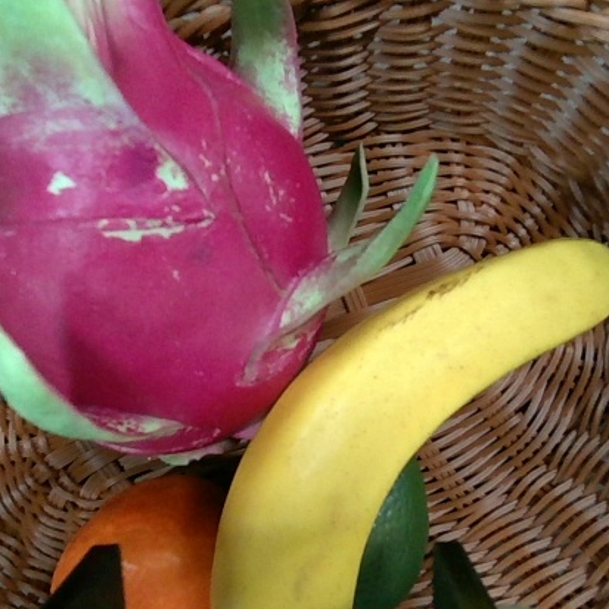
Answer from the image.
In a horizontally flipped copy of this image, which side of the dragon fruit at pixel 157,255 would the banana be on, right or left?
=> left
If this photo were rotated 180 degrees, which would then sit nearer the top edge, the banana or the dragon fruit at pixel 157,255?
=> the banana
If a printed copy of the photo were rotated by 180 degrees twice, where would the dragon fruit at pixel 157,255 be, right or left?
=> left
